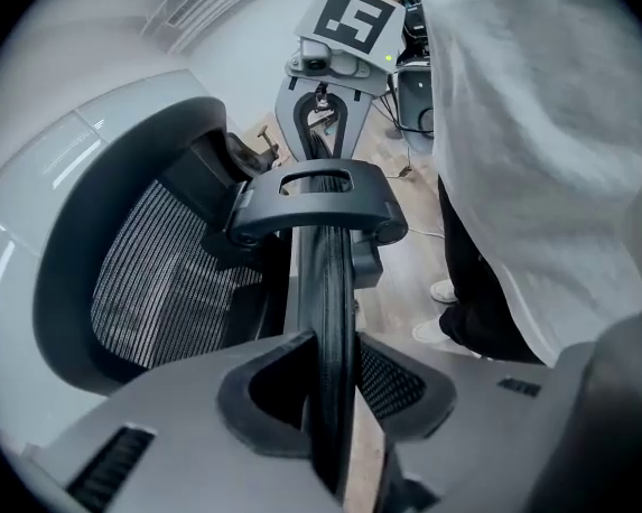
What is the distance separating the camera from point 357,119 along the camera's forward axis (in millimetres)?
154

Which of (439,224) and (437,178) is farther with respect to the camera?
(437,178)

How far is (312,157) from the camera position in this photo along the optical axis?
181 mm

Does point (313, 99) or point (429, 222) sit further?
point (429, 222)

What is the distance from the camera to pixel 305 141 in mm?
170

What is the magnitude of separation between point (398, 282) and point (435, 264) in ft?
0.730

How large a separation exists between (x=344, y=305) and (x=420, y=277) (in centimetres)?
86.7

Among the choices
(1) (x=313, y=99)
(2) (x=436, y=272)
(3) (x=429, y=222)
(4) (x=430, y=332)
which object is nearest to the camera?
(1) (x=313, y=99)

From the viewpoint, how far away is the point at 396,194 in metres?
1.109

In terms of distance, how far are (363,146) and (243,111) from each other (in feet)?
7.158

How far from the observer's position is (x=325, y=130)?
225.3cm

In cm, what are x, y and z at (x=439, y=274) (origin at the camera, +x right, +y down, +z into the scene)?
(60.7, 9.8, 74.6)

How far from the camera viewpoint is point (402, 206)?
1035 millimetres

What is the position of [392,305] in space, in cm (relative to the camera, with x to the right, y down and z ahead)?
(36.7, 25.5, 80.8)

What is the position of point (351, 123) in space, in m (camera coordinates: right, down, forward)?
(0.031, -0.149, 0.157)

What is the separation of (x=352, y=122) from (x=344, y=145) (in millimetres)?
27

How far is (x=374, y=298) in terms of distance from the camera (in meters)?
0.869

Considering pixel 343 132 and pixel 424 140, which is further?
pixel 424 140

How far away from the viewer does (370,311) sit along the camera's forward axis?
0.849m

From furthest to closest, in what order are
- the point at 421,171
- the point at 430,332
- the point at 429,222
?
the point at 421,171 → the point at 429,222 → the point at 430,332

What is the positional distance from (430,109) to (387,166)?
73.0cm

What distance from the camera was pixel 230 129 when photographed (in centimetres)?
219.8

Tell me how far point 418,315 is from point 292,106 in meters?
0.890
